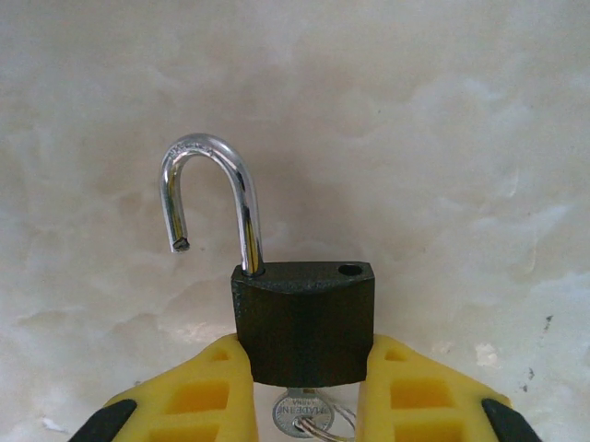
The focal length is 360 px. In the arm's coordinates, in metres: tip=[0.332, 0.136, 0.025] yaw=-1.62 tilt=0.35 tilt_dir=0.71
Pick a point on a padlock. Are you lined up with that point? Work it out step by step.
Padlock: at (302, 322)
Spot straight below the gripper: (309, 332)
Error right in the picture ≈ 0.003 m
Error up in the picture ≈ 0.015 m
Picture right, in the arm's axes = (cos(yaw), sin(yaw)) = (cos(-1.62), sin(-1.62)) = (-0.049, -0.999)
Picture up, in the arm's axes = (-sin(yaw), cos(yaw)) = (0.999, -0.049)
Move = error right × picture right + error up × picture up = 0.003 × (-0.049, -0.999) + 0.015 × (0.999, -0.049) = (0.015, -0.004) m
Target = tip + move = (0.332, 0.136) + (0.015, -0.004) = (0.347, 0.132) m
Distance to move = √(0.015² + (-0.004)²) = 0.016 m
Lined up (within 0.02 m)? 0.016 < 0.02, so yes
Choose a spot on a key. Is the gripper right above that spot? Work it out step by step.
Key: at (302, 414)
Spot straight below the gripper: (309, 332)
Error right in the picture ≈ 0.000 m
Error up in the picture ≈ -0.021 m
Picture right, in the arm's axes = (cos(yaw), sin(yaw)) = (cos(-1.62), sin(-1.62)) = (-0.049, -0.999)
Picture up, in the arm's axes = (-sin(yaw), cos(yaw)) = (0.999, -0.049)
Move = error right × picture right + error up × picture up = 0.000 × (-0.049, -0.999) + (-0.021) × (0.999, -0.049) = (-0.021, 0.001) m
Target = tip + move = (0.332, 0.136) + (-0.021, 0.001) = (0.311, 0.137) m
Distance to move = √((-0.021)² + 0.001²) = 0.021 m
Lined up (within 0.02 m)? 0.021 ≥ 0.02, so no
